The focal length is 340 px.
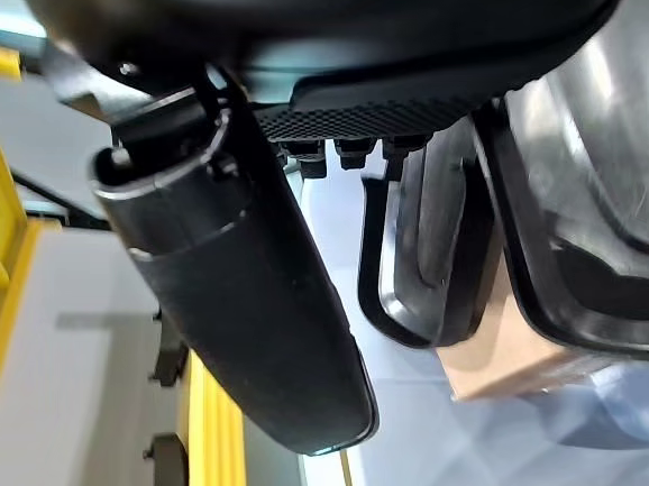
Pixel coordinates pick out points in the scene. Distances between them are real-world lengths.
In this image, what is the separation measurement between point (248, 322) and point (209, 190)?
0.03m

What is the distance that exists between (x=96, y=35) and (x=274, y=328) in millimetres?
50

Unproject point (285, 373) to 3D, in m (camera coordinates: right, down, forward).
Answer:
(-0.008, 0.027, 0.068)

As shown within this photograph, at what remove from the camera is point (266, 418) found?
75 millimetres

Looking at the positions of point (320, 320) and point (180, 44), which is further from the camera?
point (320, 320)

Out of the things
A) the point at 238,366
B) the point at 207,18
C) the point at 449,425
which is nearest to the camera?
the point at 207,18

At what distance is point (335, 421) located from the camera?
0.08 meters

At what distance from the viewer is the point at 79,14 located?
0.04m

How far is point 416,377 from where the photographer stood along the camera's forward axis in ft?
1.10

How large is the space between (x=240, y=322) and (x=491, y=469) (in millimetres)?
322

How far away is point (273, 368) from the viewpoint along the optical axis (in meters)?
0.07

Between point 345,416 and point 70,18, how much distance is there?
8.7cm

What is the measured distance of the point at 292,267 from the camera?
0.06m

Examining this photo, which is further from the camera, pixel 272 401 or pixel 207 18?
pixel 272 401

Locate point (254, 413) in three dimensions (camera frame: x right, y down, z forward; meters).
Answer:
(-0.016, 0.039, 0.074)

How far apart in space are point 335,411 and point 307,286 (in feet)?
0.12

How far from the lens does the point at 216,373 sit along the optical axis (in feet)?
0.22

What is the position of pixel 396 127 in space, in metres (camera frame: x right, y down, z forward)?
(0.015, -0.023, 0.069)

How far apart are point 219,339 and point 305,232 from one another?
1.01 inches

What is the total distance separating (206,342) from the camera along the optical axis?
0.201ft

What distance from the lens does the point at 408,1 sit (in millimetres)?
44

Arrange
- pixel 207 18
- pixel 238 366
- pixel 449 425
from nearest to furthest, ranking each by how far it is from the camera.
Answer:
pixel 207 18
pixel 238 366
pixel 449 425
